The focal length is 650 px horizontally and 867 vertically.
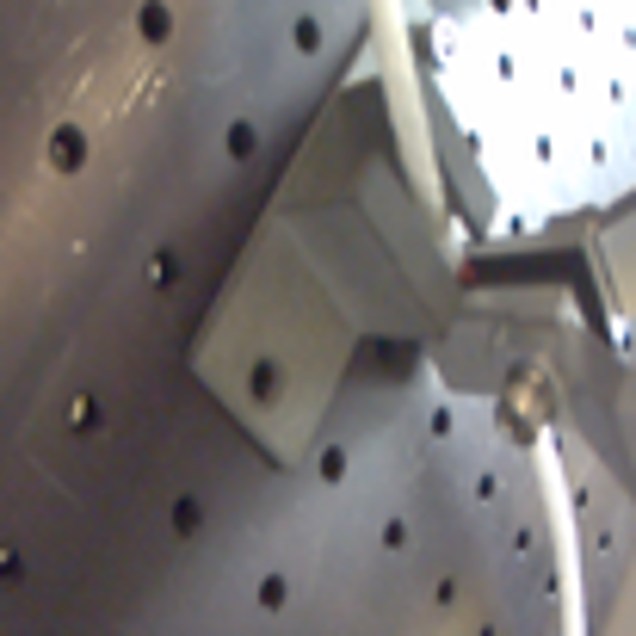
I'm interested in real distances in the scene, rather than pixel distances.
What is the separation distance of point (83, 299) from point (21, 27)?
1.40 inches

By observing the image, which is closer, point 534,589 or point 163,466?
point 163,466

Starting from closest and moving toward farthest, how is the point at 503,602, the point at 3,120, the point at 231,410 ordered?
1. the point at 3,120
2. the point at 231,410
3. the point at 503,602

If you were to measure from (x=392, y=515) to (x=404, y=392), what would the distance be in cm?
2.1

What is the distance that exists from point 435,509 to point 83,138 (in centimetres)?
10.3

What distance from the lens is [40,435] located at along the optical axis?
0.098 m

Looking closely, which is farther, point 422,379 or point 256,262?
point 422,379

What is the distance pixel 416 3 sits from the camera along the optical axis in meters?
0.143

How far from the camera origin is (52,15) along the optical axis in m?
0.097

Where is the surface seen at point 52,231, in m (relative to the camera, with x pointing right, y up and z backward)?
(-0.043, 0.011, -0.099)

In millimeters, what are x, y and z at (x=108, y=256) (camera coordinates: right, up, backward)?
(-35, 8, -105)

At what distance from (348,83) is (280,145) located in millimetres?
18

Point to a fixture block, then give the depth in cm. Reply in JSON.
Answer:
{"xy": [324, 268], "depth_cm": 12.3}

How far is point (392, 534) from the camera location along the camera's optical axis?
0.502 ft

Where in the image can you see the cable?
[398,58]

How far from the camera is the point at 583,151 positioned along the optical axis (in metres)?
0.194

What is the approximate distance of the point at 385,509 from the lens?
144mm

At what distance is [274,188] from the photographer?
124 millimetres

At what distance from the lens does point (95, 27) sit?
0.102 meters
